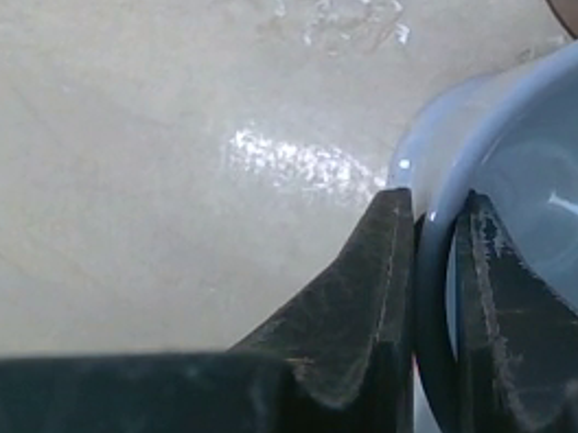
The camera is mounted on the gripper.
- estimated 3D distance, the spot at column 360, row 281 to the spot at column 9, row 237: 24.7 centimeters.
- dist the spot at column 351, row 7 to the spot at column 438, row 86: 3.5 centimeters.
- the spot at column 351, row 7 depth: 24.9 centimeters.
- camera depth of the spot at column 502, row 309: 9.2 centimeters.
- viewer distance to the spot at column 574, row 162: 18.0 centimeters.
- measured depth of the spot at column 117, row 108: 29.4 centimeters.
- the spot at column 9, row 237 farther than the spot at column 360, row 281 by: 22.4 centimeters.
